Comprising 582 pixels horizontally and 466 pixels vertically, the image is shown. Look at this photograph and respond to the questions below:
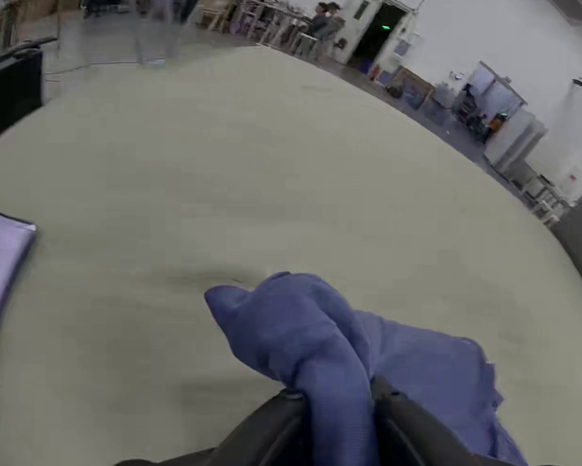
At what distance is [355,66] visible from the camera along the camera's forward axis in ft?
20.232

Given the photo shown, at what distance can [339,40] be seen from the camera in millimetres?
5339

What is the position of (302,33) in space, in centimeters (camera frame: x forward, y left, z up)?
(383.6, -0.7, 342.5)

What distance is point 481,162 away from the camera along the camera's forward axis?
4.968 meters

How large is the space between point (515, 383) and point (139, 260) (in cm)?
44.7

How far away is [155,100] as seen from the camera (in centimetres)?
38.6

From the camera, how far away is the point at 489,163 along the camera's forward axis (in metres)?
5.486

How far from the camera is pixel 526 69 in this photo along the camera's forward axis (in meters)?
4.232

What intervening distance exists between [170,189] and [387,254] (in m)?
0.254

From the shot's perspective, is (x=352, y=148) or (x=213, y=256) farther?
(x=352, y=148)

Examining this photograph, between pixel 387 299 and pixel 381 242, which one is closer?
pixel 387 299

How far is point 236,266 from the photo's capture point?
226mm

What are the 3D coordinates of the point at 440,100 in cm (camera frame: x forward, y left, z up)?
(529.6, -340.1, 334.6)

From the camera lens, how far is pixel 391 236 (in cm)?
33.4

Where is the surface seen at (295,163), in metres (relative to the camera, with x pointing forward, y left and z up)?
(0.374, -0.004, 0.098)

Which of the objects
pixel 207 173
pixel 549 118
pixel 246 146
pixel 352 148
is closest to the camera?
pixel 207 173

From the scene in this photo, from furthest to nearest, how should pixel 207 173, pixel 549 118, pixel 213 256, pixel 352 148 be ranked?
pixel 549 118, pixel 352 148, pixel 207 173, pixel 213 256

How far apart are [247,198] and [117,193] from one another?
0.454 feet

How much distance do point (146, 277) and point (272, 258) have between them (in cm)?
11.2

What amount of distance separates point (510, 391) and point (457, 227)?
32.0 cm

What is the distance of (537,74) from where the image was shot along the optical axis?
13.653ft

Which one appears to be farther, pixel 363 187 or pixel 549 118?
pixel 549 118

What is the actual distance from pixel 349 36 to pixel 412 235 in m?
7.123
